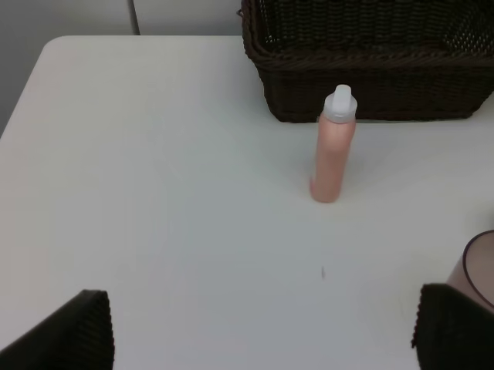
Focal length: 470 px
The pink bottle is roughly 0.028 m across.
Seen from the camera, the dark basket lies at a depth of 0.459 m.
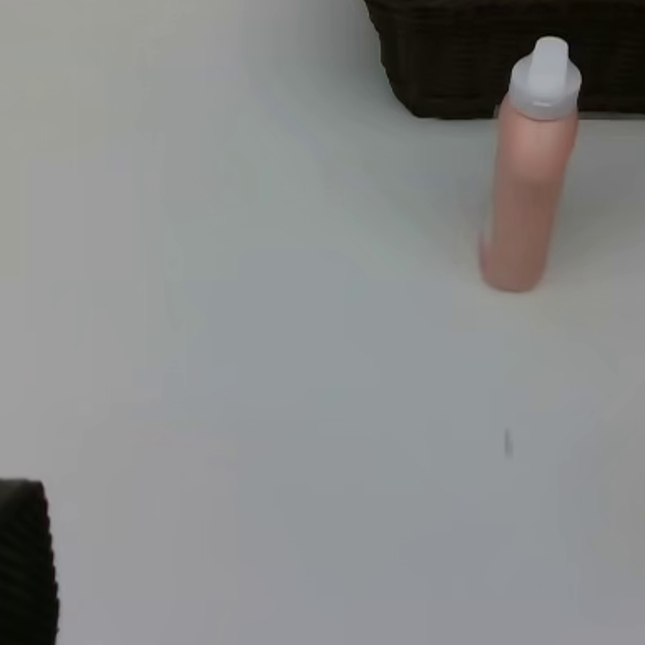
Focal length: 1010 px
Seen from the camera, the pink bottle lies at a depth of 0.407 m.
